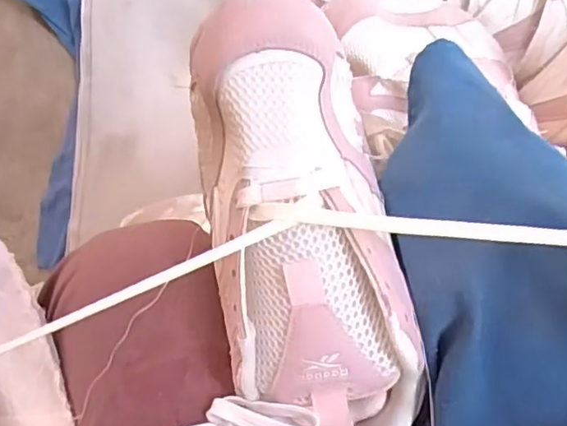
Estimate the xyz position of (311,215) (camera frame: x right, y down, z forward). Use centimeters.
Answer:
(1.2, 0.1, 25.8)

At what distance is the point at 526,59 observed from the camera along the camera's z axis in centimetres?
57.7

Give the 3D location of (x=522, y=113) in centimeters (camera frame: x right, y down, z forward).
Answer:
(21.2, -8.8, 54.6)

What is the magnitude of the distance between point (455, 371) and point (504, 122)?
5.21 inches

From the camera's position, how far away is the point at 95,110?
725mm

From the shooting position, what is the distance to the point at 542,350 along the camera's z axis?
27.1 centimetres

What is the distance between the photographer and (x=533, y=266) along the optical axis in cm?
27.3

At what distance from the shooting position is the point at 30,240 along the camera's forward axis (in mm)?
695

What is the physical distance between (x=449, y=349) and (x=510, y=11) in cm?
40.9

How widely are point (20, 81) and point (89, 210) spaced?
19.1cm

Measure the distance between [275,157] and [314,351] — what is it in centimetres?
8.5

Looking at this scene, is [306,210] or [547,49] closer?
[306,210]

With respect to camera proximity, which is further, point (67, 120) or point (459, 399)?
point (67, 120)

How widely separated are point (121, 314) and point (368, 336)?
0.395ft

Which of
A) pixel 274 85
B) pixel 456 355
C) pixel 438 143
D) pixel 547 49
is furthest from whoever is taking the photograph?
pixel 547 49

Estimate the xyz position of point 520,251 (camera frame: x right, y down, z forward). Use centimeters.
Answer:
(10.5, 1.7, 27.2)

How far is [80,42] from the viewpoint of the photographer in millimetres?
720

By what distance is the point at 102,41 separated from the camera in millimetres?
717

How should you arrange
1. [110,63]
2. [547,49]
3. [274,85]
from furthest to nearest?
[110,63] → [547,49] → [274,85]

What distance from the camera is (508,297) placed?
0.895 feet

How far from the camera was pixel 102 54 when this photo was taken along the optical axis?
0.720m

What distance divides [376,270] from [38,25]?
64.8 cm

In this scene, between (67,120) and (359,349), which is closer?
(359,349)
